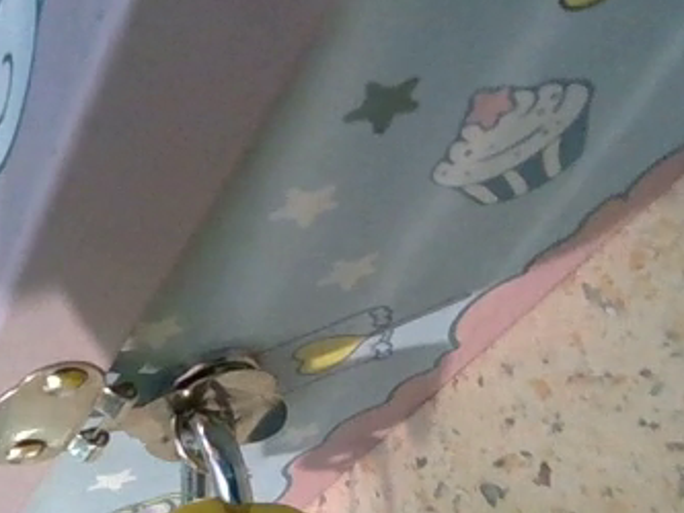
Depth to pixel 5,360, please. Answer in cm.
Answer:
It's about 8.0 cm away.
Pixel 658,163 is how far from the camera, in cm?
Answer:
Maybe 9.7 cm.
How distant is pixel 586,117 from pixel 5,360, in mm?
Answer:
Estimated: 64 mm.
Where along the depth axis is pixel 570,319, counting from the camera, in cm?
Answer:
Depth: 11.3 cm.
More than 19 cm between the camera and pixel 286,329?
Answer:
no
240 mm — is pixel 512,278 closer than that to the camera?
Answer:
yes
